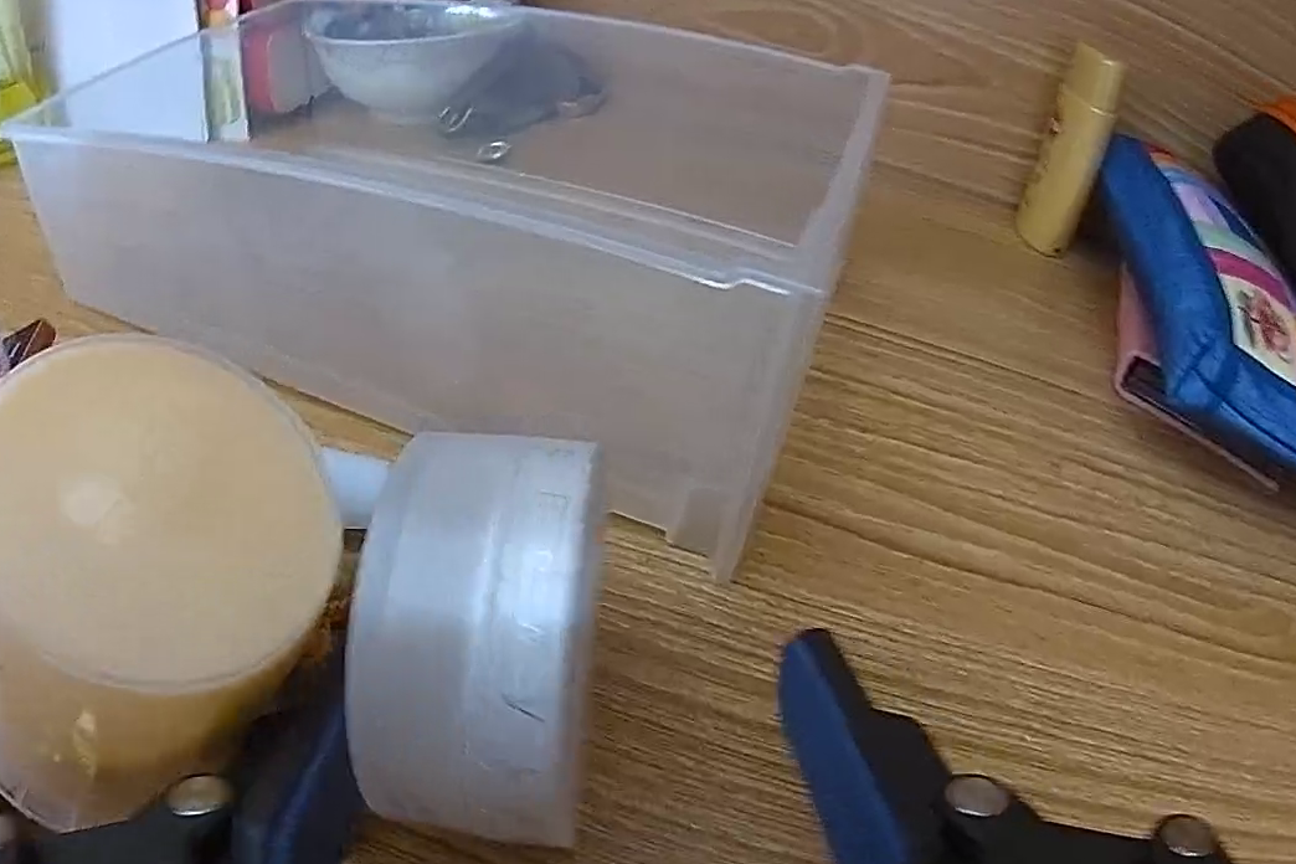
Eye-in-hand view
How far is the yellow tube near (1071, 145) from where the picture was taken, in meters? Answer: 0.266 m
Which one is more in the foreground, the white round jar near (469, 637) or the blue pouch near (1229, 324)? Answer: the white round jar
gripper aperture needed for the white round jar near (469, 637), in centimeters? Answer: 3.0 cm
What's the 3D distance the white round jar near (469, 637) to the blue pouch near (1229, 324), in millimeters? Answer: 237 mm
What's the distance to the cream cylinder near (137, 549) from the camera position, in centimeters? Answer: 8.3 cm
